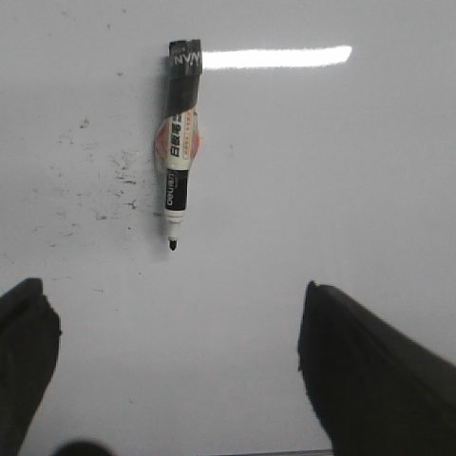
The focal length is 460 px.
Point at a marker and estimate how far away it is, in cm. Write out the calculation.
Location: (180, 142)
Opposite edges: (171, 249), (182, 41)
Span in pixels = sqrt((182 - 171)^2 + (249 - 41)^2) = 208 px
Actual span ≈ 13.8 cm
Depth = focal length * actual span / span in pixels = 460 * 13.8 / 208 = 30.5 cm
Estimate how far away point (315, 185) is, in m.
0.336
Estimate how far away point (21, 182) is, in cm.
32.3
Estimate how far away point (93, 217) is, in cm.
33.3
